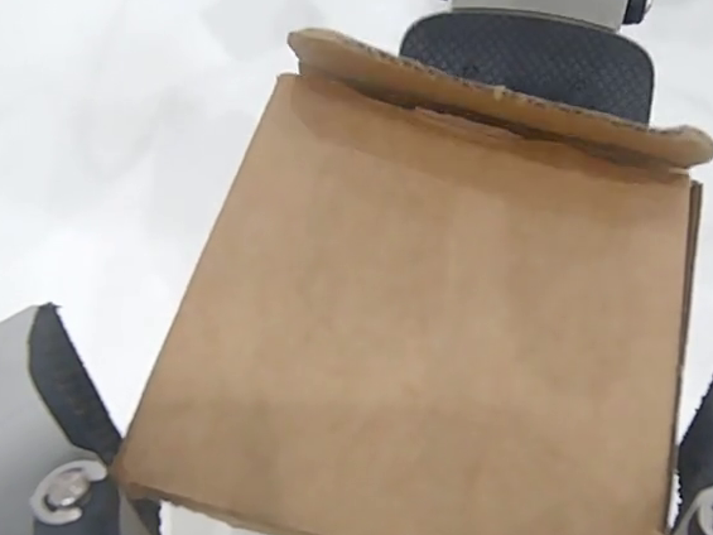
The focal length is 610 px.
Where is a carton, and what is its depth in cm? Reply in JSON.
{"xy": [422, 358], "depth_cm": 9.3}
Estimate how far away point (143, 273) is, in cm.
18.4
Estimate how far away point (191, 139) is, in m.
0.20
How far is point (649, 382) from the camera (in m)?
0.10
